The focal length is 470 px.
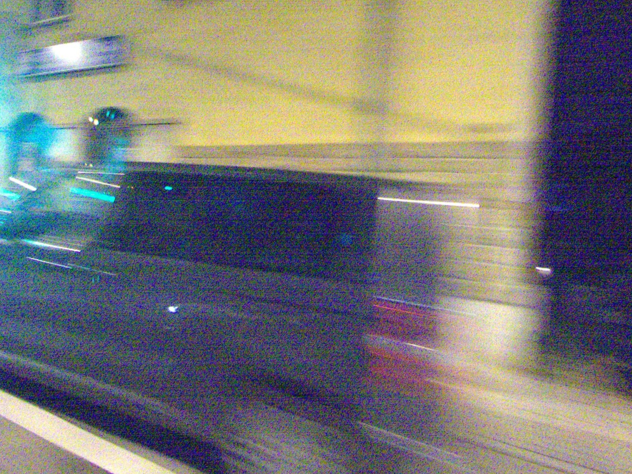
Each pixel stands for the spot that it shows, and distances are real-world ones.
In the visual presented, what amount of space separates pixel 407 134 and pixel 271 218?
13.2ft

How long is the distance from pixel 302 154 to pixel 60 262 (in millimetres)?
4097

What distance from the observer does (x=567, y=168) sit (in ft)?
172

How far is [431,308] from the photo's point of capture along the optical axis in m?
2.38

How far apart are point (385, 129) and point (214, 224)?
4.14 metres

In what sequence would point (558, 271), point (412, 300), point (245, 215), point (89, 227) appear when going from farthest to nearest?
point (558, 271) → point (89, 227) → point (245, 215) → point (412, 300)

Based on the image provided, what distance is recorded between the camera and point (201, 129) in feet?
24.5

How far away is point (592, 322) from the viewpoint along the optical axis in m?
13.5

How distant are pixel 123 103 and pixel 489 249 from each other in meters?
6.50

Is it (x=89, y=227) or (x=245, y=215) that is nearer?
(x=245, y=215)

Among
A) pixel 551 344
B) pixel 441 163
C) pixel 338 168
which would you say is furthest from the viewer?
pixel 551 344

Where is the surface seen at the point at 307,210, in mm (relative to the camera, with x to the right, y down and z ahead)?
(-51, -141, 2578)

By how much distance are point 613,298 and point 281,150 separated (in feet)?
40.3

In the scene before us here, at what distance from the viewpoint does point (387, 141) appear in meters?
6.28

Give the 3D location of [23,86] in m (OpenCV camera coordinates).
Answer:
(-6.16, -3.06, 9.40)

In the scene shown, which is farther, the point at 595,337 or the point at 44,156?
the point at 595,337

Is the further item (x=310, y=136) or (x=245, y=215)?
(x=310, y=136)

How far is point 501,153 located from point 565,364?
343 cm

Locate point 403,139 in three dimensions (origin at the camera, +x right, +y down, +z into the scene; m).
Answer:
(1.10, -1.19, 6.18)

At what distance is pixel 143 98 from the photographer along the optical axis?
26.4 feet

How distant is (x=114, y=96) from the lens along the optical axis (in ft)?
27.3

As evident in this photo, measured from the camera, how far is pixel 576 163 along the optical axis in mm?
54615

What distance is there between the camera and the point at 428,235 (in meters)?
2.45
